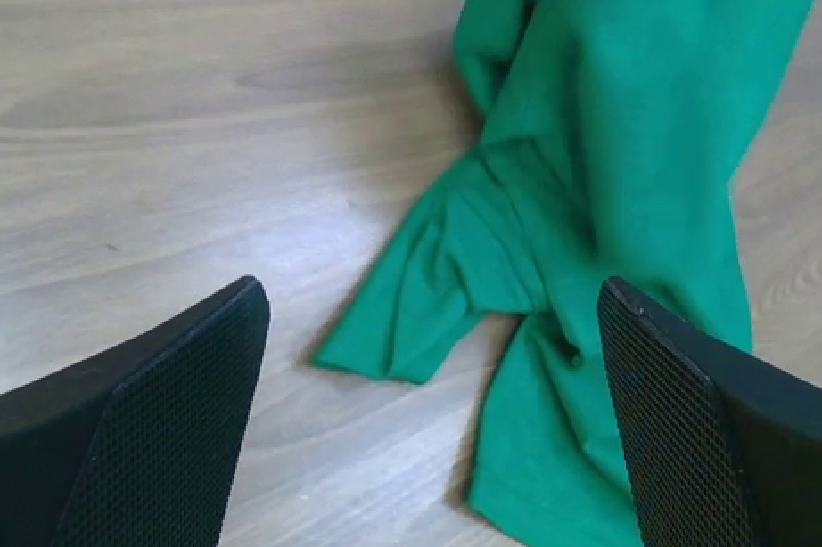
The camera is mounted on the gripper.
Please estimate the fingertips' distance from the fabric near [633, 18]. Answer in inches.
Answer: 7.4 inches
